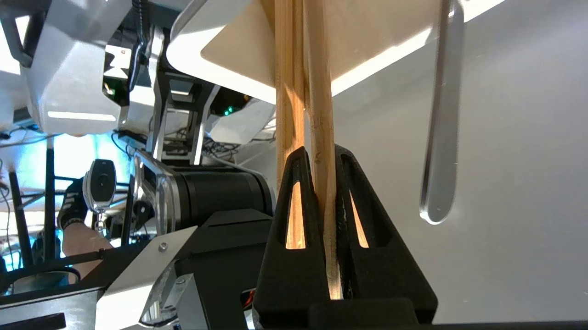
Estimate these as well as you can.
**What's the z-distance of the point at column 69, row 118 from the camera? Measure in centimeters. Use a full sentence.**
The depth of the point at column 69, row 118 is 72cm.

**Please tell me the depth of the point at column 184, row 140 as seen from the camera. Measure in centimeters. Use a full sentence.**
The estimated depth of the point at column 184, row 140 from the camera is 81cm.

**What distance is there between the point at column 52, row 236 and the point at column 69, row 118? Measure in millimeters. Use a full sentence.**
The point at column 52, row 236 and the point at column 69, row 118 sit about 1124mm from each other.

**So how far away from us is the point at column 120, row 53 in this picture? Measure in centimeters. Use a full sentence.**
The z-distance from the camera to the point at column 120, row 53 is 61cm.

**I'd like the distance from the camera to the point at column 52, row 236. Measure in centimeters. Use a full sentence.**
Seen from the camera, the point at column 52, row 236 lies at a depth of 150cm.

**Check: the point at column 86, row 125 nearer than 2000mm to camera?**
yes

